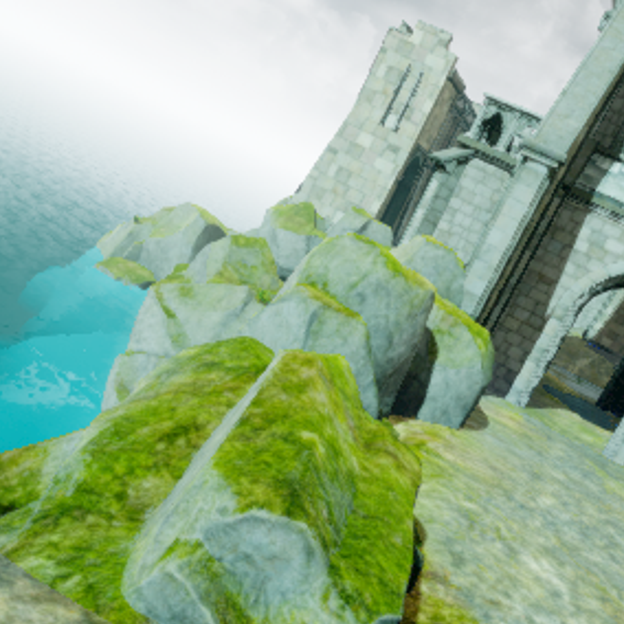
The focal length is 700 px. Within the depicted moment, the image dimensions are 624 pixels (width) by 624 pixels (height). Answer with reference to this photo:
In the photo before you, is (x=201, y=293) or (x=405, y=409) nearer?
(x=405, y=409)

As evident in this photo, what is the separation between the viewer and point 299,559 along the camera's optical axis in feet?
16.4

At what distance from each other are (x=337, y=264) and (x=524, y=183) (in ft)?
18.5

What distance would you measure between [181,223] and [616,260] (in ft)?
105

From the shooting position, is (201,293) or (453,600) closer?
(453,600)

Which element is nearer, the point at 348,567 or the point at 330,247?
the point at 348,567

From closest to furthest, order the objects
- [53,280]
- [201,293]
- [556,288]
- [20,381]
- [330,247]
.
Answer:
[330,247] → [556,288] → [201,293] → [20,381] → [53,280]

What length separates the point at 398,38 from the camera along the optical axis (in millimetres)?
45037

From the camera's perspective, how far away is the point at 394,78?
148 feet

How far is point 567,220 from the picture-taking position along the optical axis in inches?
737

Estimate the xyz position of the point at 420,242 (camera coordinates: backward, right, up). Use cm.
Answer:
(-1555, 243, 148)

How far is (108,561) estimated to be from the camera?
17.7 feet

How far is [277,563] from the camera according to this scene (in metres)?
5.02

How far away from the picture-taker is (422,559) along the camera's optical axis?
23.7ft

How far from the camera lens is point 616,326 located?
39.3m

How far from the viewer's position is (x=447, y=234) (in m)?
21.0

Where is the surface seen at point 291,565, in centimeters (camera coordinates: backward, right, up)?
(-501, -14, -186)

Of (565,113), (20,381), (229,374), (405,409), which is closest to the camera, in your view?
(229,374)

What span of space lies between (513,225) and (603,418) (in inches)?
560

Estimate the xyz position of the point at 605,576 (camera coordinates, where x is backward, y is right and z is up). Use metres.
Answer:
(-9.66, 4.19, -3.79)

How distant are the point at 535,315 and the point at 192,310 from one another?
491 inches

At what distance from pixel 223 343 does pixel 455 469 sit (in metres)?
4.57

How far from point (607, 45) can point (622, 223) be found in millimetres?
4483
